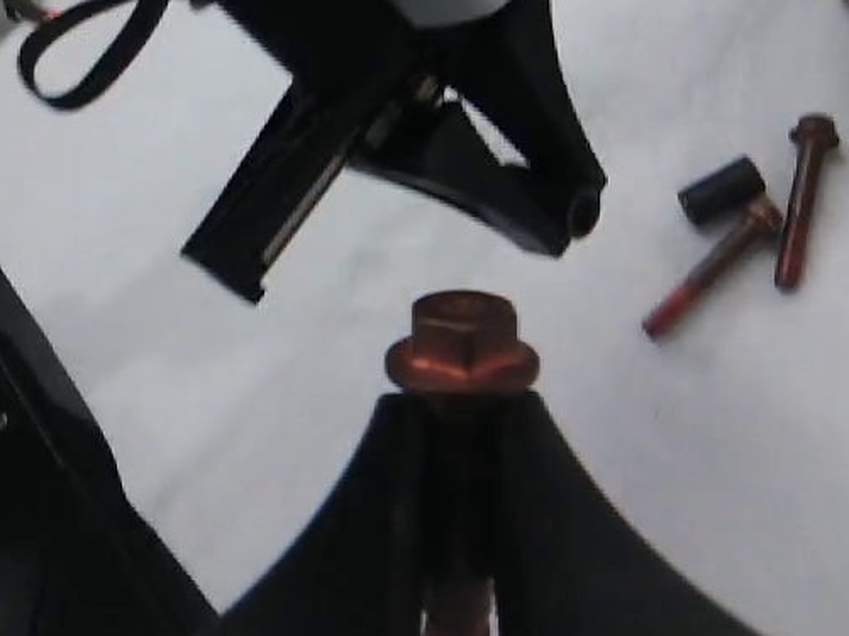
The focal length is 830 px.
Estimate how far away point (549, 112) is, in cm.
20.8
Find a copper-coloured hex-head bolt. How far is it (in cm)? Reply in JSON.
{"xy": [465, 348], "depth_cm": 10.1}
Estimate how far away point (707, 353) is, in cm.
34.5
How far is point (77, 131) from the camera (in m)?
0.566
